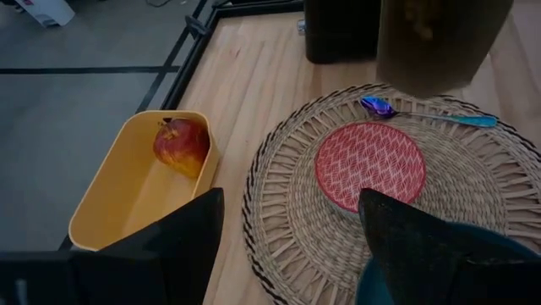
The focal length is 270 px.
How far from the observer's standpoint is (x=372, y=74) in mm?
462

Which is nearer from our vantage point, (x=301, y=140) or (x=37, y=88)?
(x=301, y=140)

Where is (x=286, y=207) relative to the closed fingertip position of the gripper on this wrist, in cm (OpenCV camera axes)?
(0.8, 5.0, 25.7)

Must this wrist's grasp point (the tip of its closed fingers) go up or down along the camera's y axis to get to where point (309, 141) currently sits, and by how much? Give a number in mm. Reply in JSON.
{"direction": "up", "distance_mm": 40}

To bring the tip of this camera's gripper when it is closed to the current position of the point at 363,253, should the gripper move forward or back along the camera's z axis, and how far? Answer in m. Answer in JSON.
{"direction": "forward", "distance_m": 0.208}

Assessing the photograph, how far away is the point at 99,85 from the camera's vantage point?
211.8cm

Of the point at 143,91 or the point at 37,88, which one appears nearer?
the point at 143,91

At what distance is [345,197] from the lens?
0.966ft

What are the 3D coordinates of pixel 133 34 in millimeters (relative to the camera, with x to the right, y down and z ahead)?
(-1243, -1084, 2438)

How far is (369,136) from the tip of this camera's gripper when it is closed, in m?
0.248

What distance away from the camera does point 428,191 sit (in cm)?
33.7

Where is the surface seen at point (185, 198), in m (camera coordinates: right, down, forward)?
(-0.128, 0.064, 0.404)

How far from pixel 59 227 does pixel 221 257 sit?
63.36 inches

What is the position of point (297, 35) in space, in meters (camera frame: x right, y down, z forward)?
(0.051, -0.246, 0.561)

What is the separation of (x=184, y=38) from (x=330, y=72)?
2.074m

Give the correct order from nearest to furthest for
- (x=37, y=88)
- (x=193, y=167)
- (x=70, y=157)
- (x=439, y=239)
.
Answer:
(x=439, y=239)
(x=193, y=167)
(x=70, y=157)
(x=37, y=88)

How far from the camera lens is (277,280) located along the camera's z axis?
32.0cm

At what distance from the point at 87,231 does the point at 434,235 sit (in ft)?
1.283

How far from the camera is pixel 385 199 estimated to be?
9.2 cm

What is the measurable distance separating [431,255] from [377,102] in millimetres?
369

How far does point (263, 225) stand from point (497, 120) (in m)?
0.344

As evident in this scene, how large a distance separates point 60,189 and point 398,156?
1.957m

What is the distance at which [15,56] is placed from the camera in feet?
8.784

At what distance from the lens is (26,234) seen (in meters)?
1.511

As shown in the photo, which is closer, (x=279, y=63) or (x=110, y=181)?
(x=110, y=181)

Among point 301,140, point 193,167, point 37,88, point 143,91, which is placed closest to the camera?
point 193,167

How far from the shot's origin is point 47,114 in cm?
206.3
